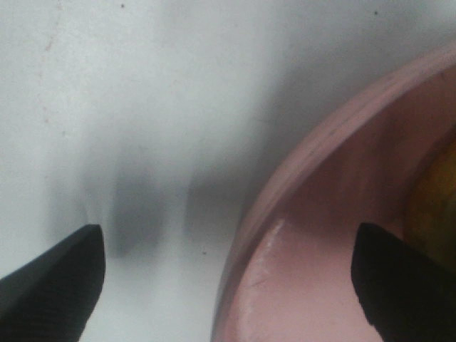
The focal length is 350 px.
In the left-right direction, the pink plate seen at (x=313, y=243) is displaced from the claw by 3 cm right.
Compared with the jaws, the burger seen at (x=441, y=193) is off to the right.
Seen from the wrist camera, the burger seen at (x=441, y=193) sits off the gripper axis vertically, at 2 cm up.
